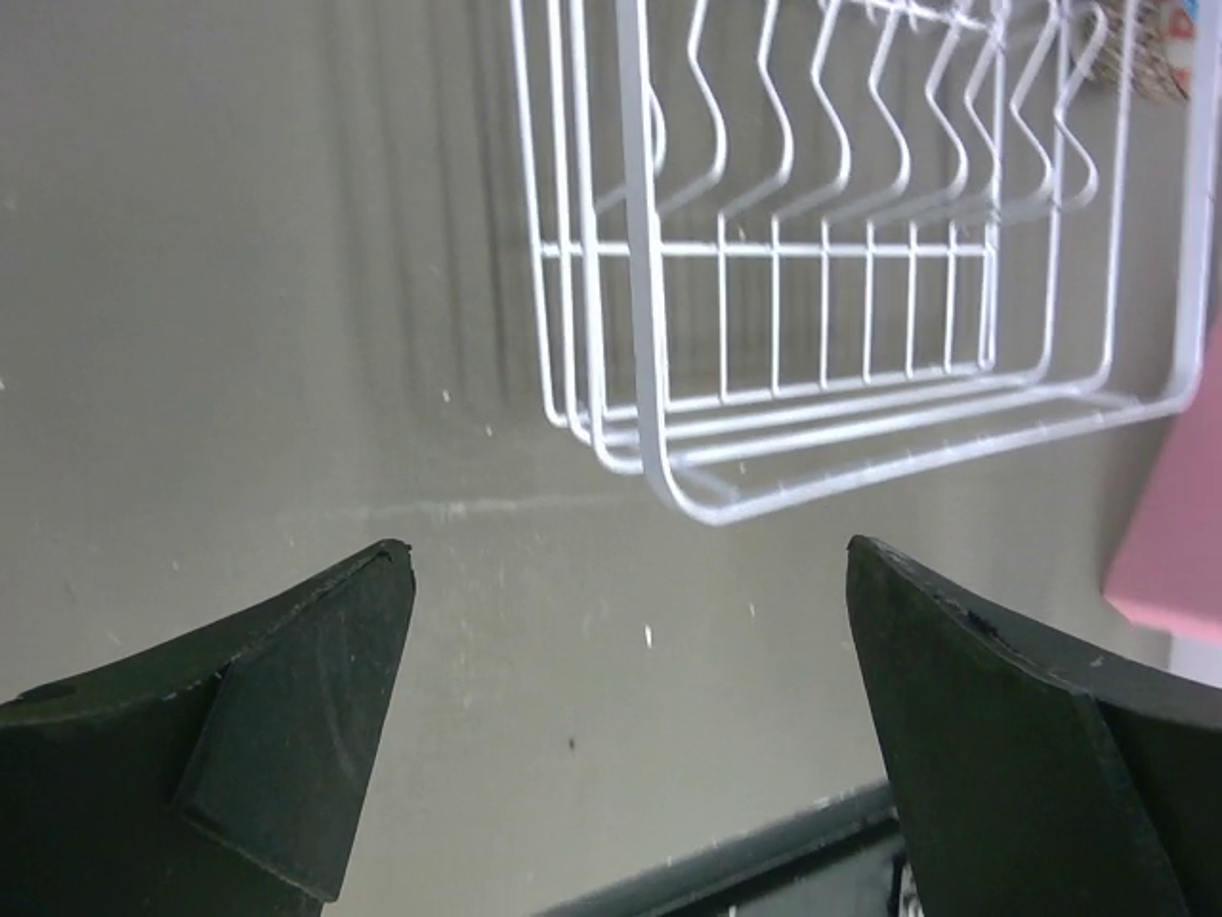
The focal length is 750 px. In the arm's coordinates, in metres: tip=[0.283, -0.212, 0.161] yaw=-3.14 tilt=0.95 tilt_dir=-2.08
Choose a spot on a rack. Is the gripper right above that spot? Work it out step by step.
Rack: pixel (816, 220)
Spot straight below the gripper: (404, 485)
Error right in the image: about 0.196 m
Error up in the image: about 0.115 m
Image right, in the arm's axes = (cos(yaw), sin(yaw)) = (cos(-3.14), sin(-3.14)) = (-1.000, -0.002)
Image up, in the arm's axes = (-sin(yaw), cos(yaw)) = (0.002, -1.000)
Move = error right * image right + error up * image up = 0.196 * (-1.000, -0.002) + 0.115 * (0.002, -1.000) = (-0.196, -0.115) m
Goal = tip + move = (0.283, -0.212) + (-0.196, -0.115) = (0.087, -0.327) m
Distance to move = sqrt((-0.196)^2 + (-0.115)^2) = 0.227 m
Lined up (within 0.02 m)? 0.227 >= 0.02, so no
